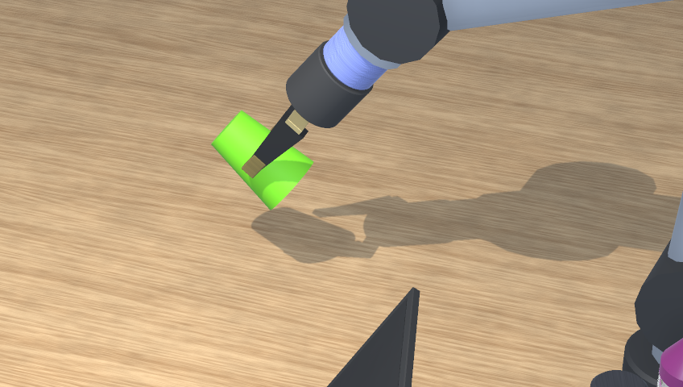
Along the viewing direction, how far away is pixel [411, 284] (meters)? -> 1.99 meters
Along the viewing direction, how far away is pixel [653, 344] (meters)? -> 1.78 meters
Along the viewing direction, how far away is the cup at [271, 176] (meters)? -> 1.93 meters
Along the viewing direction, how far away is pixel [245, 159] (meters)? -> 1.93 meters
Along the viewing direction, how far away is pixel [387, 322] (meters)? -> 1.64 meters
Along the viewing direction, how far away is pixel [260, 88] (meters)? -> 2.41 meters
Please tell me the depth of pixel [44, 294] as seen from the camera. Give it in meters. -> 1.96 meters
